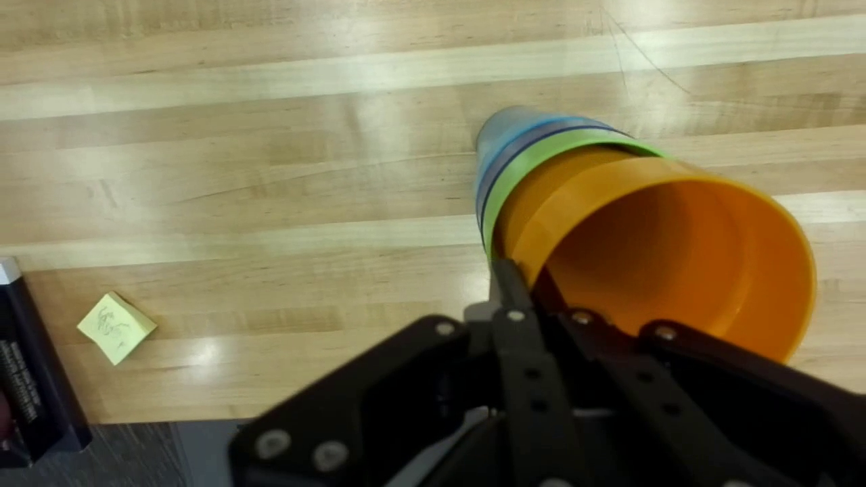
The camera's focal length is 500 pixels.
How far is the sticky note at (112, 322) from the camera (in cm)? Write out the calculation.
Actual size ≈ 5.0 cm
Edges: (96, 306), (135, 345)
Apparent size = √((135 − 96)² + (345 − 306)²) = 55 px
Distance from the camera = focal length × actual size ÷ apparent size = 500 × 5.0 ÷ 55 = 45.5 cm
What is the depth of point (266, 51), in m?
0.38
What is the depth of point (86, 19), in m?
0.37
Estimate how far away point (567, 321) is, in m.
0.12
